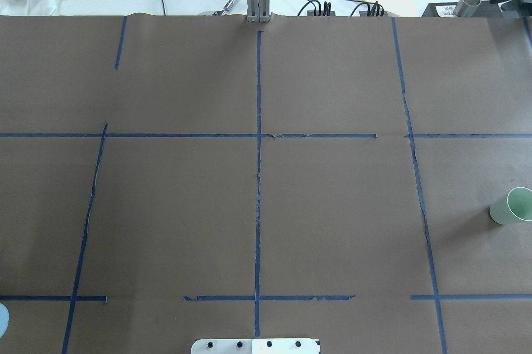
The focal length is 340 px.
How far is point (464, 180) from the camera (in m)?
0.859
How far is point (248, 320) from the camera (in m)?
0.738
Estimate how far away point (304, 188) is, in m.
0.849
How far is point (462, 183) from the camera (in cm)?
85.6
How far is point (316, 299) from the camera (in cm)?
75.8
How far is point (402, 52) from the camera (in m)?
0.992
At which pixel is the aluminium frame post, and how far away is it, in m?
(258, 11), 0.990 m
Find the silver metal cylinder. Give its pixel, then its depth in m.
(463, 8), 1.077 m
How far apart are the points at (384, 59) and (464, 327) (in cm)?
71.5
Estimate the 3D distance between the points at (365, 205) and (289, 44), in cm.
52.1
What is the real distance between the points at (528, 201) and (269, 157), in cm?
60.9
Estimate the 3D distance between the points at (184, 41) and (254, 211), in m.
0.561
